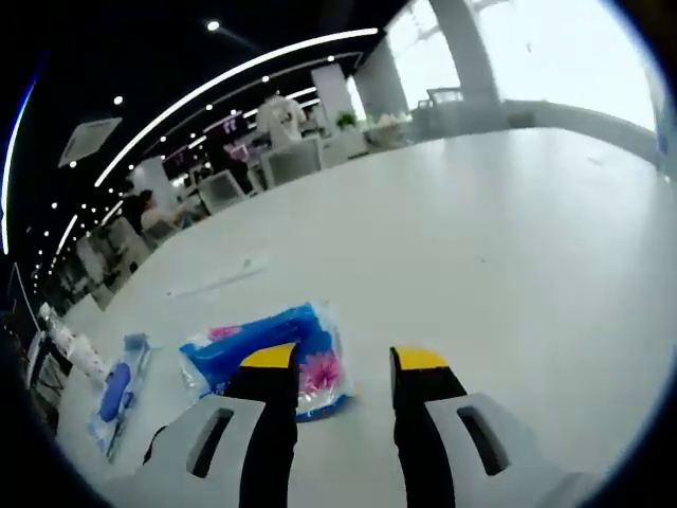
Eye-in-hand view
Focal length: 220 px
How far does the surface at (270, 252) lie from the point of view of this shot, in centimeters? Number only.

35.7

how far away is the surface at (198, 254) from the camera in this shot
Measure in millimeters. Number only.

488

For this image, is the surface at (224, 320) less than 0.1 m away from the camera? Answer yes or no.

No

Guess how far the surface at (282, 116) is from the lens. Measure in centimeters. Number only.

195.7

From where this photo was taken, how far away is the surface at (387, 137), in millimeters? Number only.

2748

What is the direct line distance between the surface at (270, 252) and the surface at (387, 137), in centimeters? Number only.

293.6

